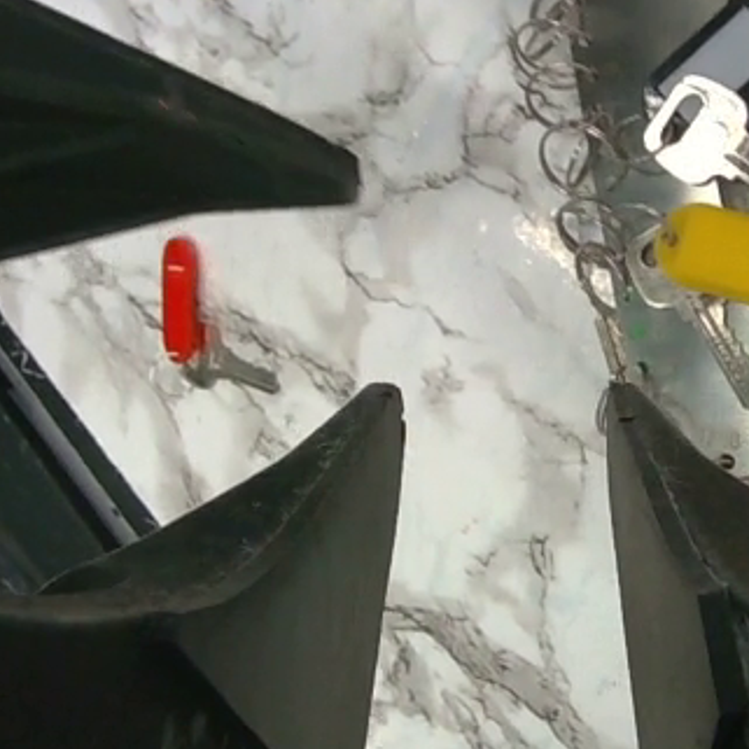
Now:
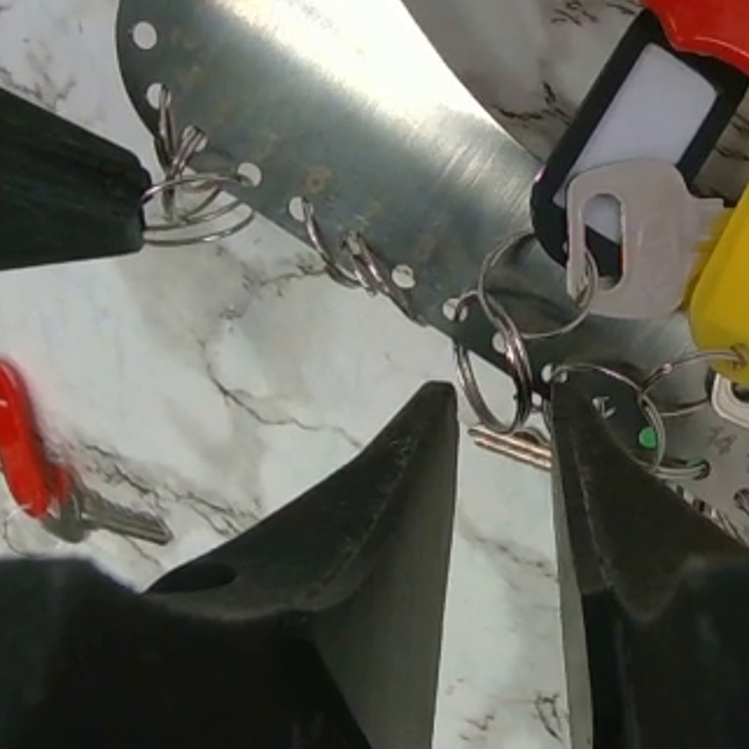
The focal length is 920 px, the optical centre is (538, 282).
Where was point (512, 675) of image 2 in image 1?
[516, 518]
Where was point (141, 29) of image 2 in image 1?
moved
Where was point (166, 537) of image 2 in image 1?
[275, 388]
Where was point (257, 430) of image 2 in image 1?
[366, 305]
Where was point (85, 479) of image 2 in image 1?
[223, 337]
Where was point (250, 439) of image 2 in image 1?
[359, 312]
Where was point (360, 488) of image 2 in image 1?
on the gripper
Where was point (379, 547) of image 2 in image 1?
on the gripper
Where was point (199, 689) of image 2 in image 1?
on the gripper
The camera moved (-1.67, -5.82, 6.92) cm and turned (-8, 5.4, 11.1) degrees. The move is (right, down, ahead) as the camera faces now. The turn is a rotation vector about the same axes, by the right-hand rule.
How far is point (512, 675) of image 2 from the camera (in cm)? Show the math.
Same point in image 1: (516, 518)
Lens distortion: small
Without the rotation = (516, 518) rotated by (8, -5.4, -11.1) degrees = (464, 395)
Disparity in y = 395 - 675 = -280 px
Pixels from centre = 395 - 282 = 113 px
Depth = (focal length * move down - pixels from centre * move ahead) / disparity = (920 * (-5.82) - 113 * 6.92) / (-280) = (-5354.4 - 781.96) / (-280) = -6136.36 / (-280) = 21.9 cm
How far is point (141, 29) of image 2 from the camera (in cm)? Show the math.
Same point in image 1: it moved, so can't triangulate
Estimated depth ~ 14.1 cm
